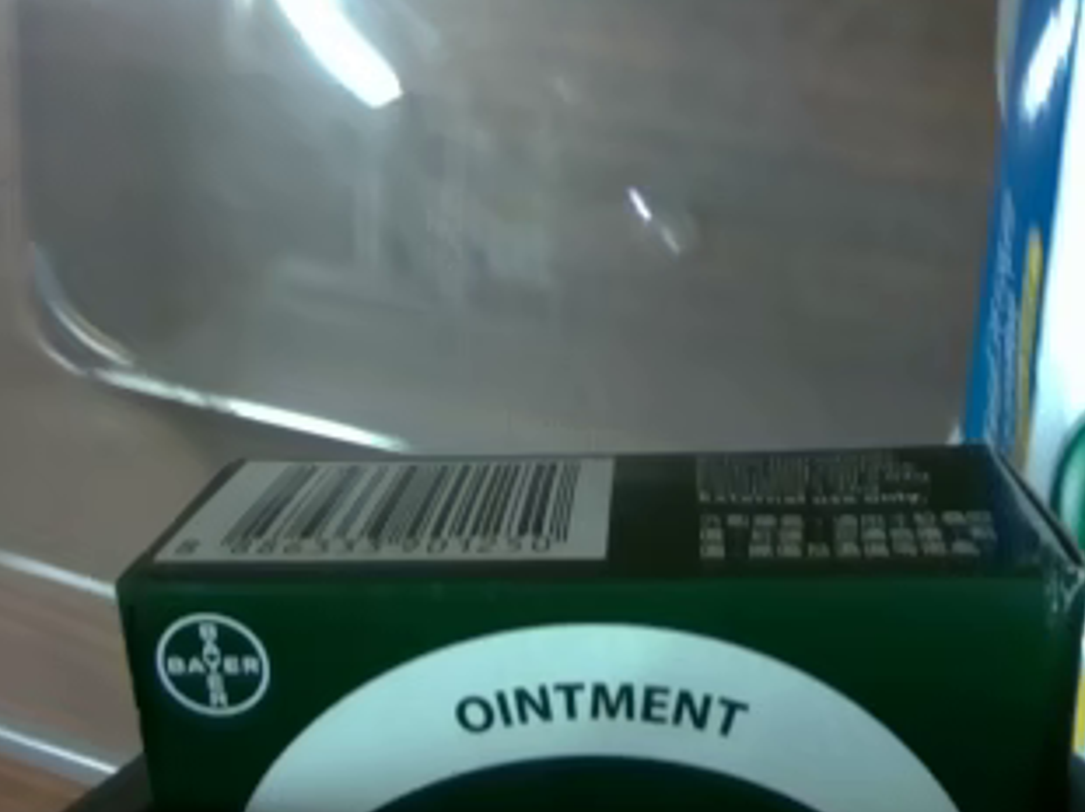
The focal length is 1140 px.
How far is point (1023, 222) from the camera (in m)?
0.115
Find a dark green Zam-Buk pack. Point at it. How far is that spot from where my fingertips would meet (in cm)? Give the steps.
Where the fingertips would meet: at (638, 780), depth ≈ 9.5 cm
Dark green Zam-Buk pack: at (607, 719), depth ≈ 7.4 cm
Ahead = object depth - fingertip depth = 7.4 - 9.5 = -2.1 cm
Right of the fingertips ≈ -0.2 cm
Down from the fingertips ≈ -1.2 cm
Distance = sqrt(ahead^2 + right^2 + down^2) = sqrt((-2.1)^2 + (-0.2)^2 + (-1.2)^2) = 2.4 cm
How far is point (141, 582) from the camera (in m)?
0.074
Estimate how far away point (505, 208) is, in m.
0.216
